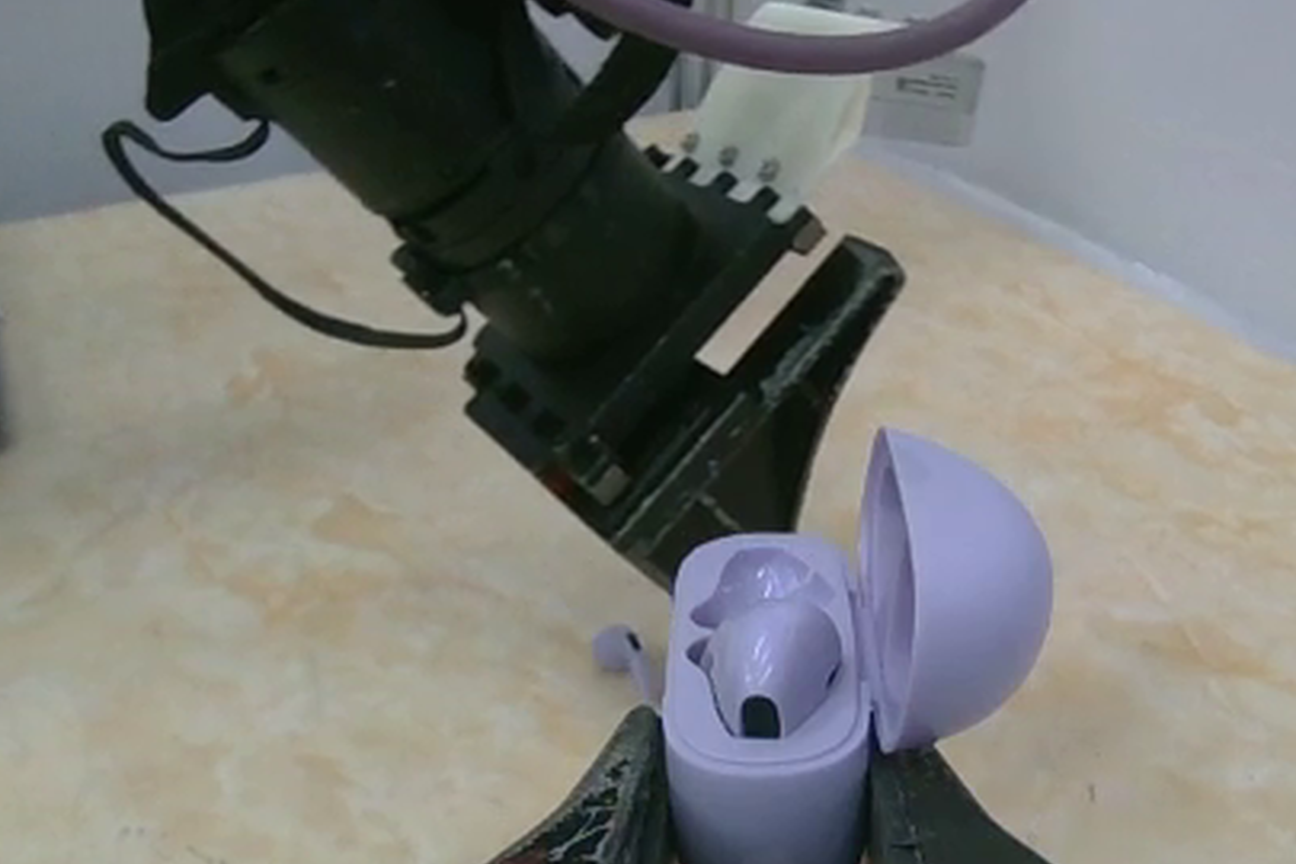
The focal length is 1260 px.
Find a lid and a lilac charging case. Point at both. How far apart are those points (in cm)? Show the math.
Lid: pixel (955, 558), depth ≈ 12.0 cm
Lilac charging case: pixel (833, 660), depth ≈ 12.7 cm
Offset in the image plane ≈ 1.5 cm
Depth offset = 12.7 - 12.0 = 0.7 cm
Total distance = √(offset in the image plane² + depth offset²) = √(1.5² + 0.7²) = 1.7 cm
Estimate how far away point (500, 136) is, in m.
0.261
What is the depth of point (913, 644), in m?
0.116
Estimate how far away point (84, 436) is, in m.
0.484
